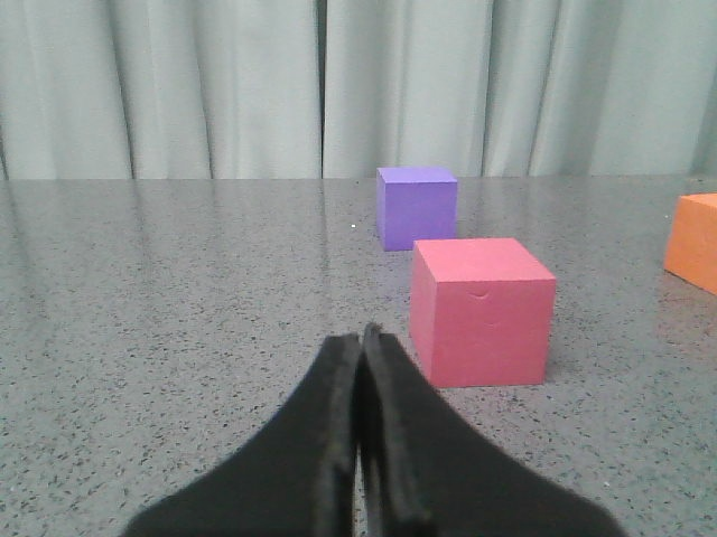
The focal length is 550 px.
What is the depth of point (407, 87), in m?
0.697
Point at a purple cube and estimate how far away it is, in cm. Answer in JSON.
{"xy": [417, 198], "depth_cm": 45.4}
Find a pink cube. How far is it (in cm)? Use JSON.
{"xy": [482, 293], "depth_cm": 26.7}
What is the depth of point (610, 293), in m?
0.392
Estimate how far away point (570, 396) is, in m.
0.277
